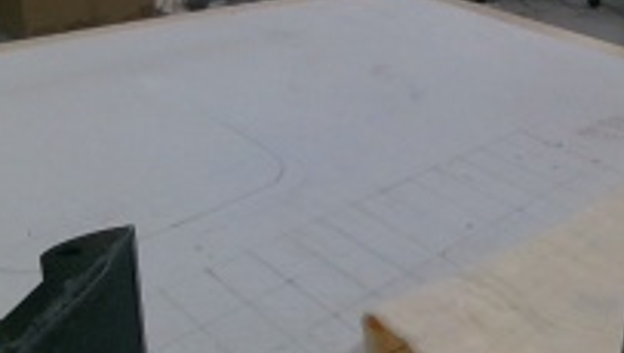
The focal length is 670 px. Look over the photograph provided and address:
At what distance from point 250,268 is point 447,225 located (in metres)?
0.090

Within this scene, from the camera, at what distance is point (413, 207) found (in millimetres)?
298

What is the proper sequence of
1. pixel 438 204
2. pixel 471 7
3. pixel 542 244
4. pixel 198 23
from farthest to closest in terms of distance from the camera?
pixel 471 7
pixel 198 23
pixel 438 204
pixel 542 244

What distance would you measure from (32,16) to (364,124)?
7.283ft

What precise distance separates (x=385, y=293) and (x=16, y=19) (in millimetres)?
2377

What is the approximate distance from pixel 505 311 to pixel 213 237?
11.7cm

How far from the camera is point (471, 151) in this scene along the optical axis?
353 mm

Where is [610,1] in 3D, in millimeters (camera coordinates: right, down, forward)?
(1582, -922, 3598)

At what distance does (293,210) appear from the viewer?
0.947 feet

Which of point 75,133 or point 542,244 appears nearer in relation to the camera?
point 542,244

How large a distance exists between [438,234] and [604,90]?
0.239 meters

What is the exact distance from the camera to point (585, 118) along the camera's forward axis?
405mm

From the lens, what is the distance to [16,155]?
12.36 inches

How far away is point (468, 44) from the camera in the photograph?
52.0cm

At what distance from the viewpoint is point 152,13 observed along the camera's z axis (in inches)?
103.67

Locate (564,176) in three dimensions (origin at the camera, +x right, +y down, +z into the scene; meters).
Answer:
(0.127, 0.000, 0.336)

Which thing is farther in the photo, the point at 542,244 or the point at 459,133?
the point at 459,133

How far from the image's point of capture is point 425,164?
33.7cm

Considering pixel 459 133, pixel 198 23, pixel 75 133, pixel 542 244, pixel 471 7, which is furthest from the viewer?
pixel 471 7

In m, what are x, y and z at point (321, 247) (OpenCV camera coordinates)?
(0.004, 0.029, 0.265)

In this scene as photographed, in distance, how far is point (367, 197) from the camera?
0.992 ft

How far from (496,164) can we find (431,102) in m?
0.079

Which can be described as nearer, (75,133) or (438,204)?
(438,204)
